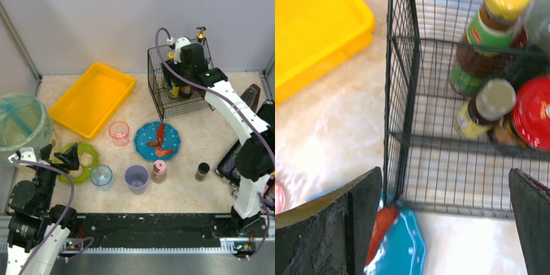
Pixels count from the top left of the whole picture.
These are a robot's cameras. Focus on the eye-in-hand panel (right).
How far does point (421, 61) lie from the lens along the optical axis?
0.40 metres

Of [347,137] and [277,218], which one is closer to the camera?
[277,218]

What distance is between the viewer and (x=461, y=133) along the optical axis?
1.058ft

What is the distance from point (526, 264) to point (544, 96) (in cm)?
15.1

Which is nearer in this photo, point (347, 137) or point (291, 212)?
point (291, 212)

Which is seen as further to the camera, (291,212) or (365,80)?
(365,80)

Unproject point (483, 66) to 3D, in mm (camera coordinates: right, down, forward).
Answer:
(72, -72, 243)

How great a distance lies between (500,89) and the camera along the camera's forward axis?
195 millimetres

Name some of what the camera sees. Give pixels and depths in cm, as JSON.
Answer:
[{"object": "red-lidded jar", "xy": [547, 113], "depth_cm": 20.4}]

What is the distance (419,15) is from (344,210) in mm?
389

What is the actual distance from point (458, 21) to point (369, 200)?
0.36 metres

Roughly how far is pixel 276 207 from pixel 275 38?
257 mm

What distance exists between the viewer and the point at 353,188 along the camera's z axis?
0.364 feet

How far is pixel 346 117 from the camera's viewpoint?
1.313 feet

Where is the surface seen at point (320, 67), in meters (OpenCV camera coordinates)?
(-0.130, -0.101, 0.382)

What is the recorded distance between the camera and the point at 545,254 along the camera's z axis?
8.7cm

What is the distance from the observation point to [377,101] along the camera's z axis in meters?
0.40

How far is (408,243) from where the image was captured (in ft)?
1.18
